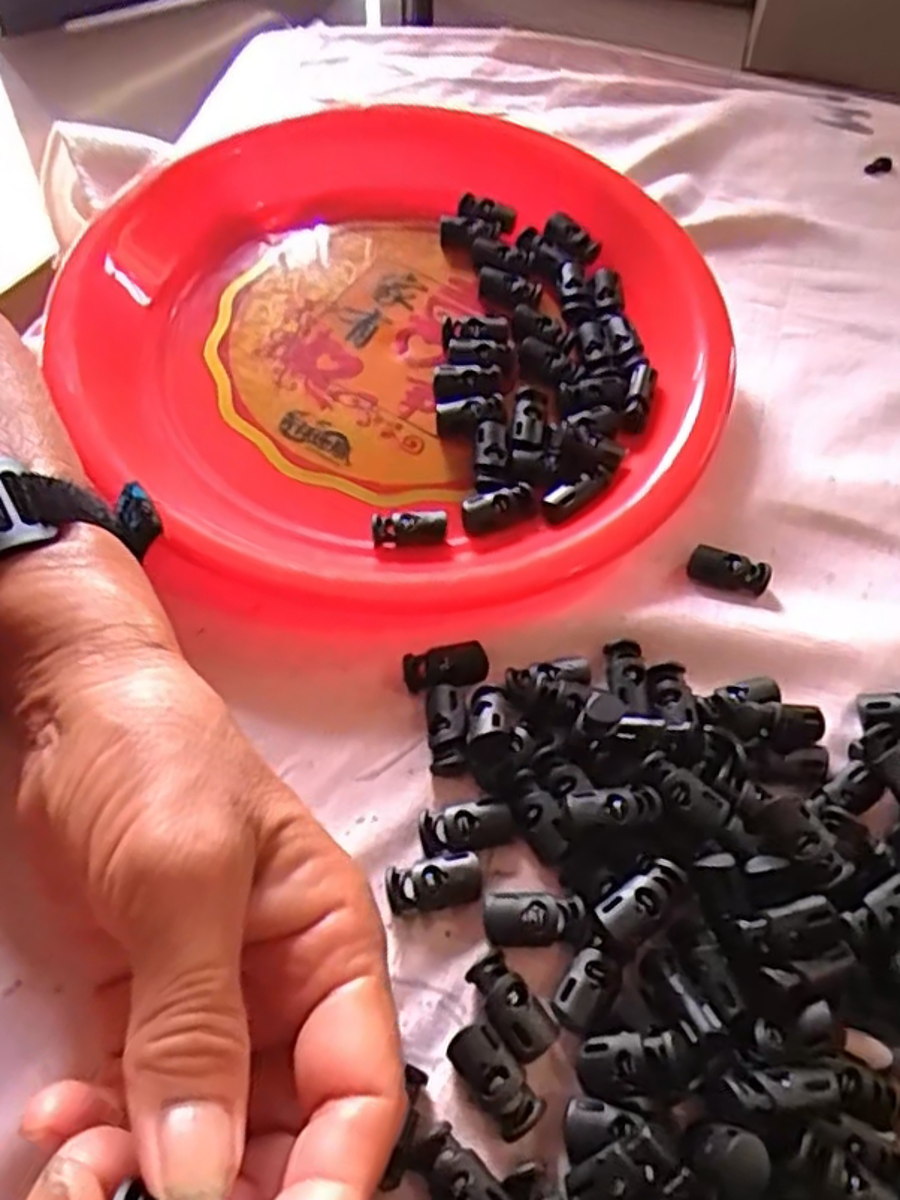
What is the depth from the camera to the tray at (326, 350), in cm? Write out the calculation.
Edges: (43, 367), (735, 367)
True span across the line of sight ~ 27.6 cm
Span in the image = 735 - 43 = 692 px
Focal length ~ 860 px
Distance from the camera = focal length * true span / span in the image = 860 * 27.6 / 692 = 34.3 cm
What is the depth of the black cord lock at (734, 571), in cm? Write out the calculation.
Edges: (687, 561), (769, 584)
True span across the line of sight ~ 3.0 cm
Span in the image = sqrt((769 - 687)**2 + (584 - 561)**2) = 85 px
Distance from the camera = focal length * true span / span in the image = 860 * 3.0 / 85 = 30.4 cm
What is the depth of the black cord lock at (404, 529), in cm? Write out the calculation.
Edges: (371, 528), (447, 528)
True span across the line of sight ~ 2.8 cm
Span in the image = 447 - 371 = 76 px
Distance from the camera = focal length * true span / span in the image = 860 * 2.8 / 76 = 31.7 cm
